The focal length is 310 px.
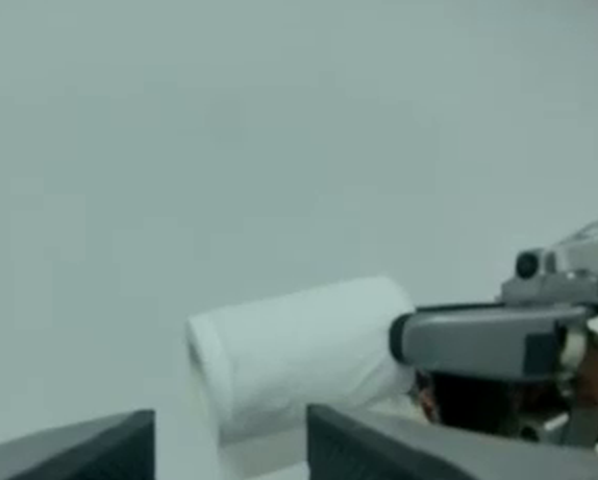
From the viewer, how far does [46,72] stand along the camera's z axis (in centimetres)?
40.4

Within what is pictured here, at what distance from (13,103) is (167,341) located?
19.71 inches

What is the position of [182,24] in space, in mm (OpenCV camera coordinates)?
(-182, -382, 466)

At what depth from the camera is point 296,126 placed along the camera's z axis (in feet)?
1.580

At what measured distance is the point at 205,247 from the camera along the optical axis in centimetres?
43.0

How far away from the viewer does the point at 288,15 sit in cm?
50.8

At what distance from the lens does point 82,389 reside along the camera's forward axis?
0.363m

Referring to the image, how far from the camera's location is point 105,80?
426mm

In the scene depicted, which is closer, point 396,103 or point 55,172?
point 55,172

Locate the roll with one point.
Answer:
(305, 351)

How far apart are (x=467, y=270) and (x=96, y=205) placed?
1.958ft

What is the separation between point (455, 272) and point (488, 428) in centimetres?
36.8

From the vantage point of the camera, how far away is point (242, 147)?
1.506ft

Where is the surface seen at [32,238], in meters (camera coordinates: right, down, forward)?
(-0.403, -0.007, 0.371)

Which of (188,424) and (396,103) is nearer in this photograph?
(188,424)

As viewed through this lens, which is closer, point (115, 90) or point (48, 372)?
point (48, 372)

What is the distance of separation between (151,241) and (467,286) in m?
0.506

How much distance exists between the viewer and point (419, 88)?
21.33 inches
